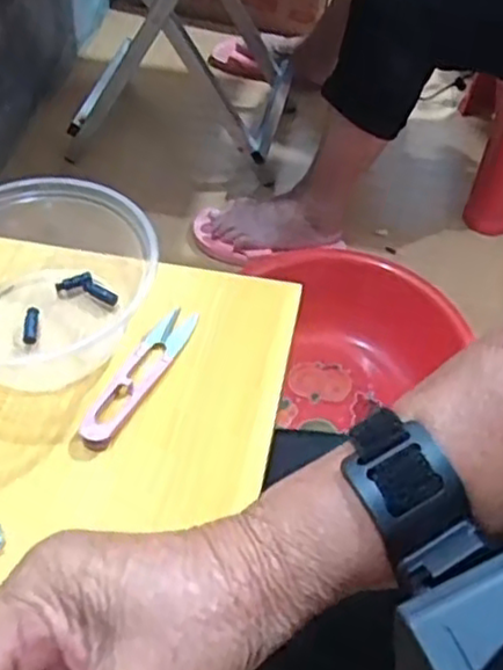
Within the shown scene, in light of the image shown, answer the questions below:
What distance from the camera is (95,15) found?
62.70 inches

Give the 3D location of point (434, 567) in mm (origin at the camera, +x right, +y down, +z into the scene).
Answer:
(65, 81, 294)

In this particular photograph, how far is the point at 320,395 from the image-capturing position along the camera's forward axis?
41.84 inches

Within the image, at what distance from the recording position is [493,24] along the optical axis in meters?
0.909

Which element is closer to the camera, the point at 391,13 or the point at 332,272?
the point at 391,13

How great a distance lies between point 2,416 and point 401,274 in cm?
71.2

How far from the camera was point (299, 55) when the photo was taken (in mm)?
1467

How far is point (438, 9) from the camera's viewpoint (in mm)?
907

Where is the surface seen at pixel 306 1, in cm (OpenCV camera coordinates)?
(10.8, -65.4, 145.8)

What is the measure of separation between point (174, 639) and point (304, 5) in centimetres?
141.9

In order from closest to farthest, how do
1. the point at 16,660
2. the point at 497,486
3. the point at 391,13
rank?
the point at 16,660, the point at 497,486, the point at 391,13

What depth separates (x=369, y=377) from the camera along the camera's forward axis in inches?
42.78

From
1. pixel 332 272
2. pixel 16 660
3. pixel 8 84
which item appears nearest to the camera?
pixel 16 660

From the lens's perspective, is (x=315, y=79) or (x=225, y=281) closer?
(x=225, y=281)

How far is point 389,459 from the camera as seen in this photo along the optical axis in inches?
11.72

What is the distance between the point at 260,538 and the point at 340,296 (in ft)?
2.649

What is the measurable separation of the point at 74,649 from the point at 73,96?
1308mm

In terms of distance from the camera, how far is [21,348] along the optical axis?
0.470 metres

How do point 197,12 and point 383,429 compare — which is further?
point 197,12

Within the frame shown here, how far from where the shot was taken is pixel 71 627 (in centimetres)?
27.2

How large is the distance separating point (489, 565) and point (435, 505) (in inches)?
1.05

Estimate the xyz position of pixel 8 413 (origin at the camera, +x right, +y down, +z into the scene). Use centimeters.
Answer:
(-13.4, 4.1, 44.8)

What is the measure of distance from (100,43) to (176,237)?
0.655 metres
